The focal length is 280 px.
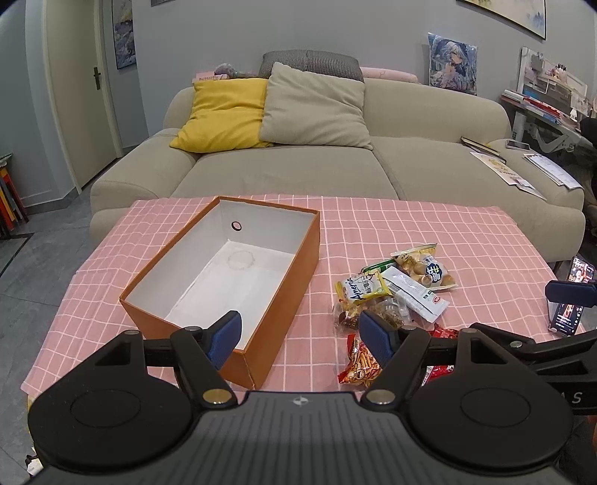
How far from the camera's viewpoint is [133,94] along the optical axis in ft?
6.78

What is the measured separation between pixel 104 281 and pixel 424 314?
645 millimetres

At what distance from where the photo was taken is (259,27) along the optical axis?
1.11 metres

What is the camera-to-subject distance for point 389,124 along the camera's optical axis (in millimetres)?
1228

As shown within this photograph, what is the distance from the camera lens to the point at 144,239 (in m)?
0.62

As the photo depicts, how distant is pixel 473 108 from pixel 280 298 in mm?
1569

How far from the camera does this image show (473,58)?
42.35 inches

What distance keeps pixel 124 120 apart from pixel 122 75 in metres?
0.49

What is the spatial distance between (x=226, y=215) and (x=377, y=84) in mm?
1129

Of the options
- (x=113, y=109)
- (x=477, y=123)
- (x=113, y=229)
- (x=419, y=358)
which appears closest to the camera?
(x=419, y=358)

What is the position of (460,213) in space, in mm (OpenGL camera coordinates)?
(458, 102, -690)

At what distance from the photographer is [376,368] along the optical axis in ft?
1.07

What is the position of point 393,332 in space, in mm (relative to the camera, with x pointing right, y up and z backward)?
(38, -34, -106)

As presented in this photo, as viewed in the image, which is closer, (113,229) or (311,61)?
(113,229)

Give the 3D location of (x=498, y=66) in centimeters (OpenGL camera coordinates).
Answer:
(125.3, 115.3, -111.3)

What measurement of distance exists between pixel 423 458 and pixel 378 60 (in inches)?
65.58

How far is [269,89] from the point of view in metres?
1.04

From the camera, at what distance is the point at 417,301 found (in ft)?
1.43

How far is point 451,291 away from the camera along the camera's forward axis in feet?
1.58

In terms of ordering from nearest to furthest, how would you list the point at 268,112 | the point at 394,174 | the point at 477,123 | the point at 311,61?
the point at 394,174, the point at 268,112, the point at 311,61, the point at 477,123

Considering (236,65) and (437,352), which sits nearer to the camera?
(437,352)

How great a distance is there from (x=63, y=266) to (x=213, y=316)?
137.9cm

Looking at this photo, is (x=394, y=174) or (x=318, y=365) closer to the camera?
(x=318, y=365)
